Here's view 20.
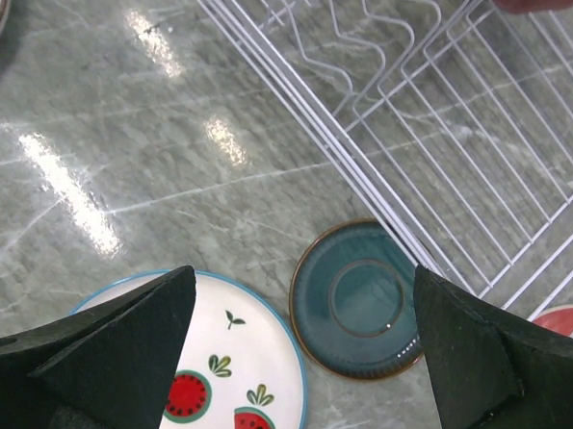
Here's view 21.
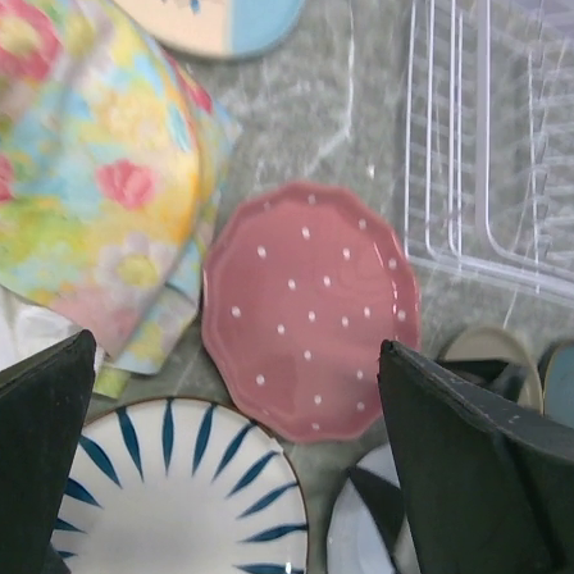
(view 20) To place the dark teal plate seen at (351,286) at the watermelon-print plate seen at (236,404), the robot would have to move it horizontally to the left in the image.
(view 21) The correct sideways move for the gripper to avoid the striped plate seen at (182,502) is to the right.
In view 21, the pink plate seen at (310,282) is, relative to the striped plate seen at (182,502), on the right.
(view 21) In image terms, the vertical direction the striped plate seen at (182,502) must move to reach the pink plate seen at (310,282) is up.
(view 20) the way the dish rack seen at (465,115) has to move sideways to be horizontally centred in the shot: left.
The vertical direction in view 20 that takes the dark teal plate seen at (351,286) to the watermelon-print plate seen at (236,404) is down.
